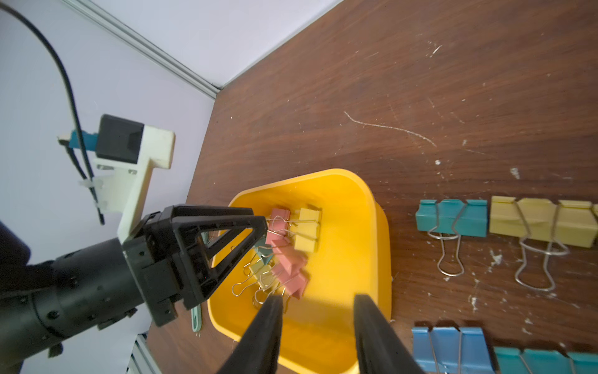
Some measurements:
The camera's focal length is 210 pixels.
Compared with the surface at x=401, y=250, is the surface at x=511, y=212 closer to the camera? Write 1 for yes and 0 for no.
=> 1
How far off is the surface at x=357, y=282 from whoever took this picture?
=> 22.7cm
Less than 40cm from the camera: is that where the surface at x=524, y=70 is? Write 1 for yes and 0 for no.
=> 1
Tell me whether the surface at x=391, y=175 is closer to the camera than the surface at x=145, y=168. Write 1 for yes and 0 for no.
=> 0
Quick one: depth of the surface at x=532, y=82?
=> 18.4cm
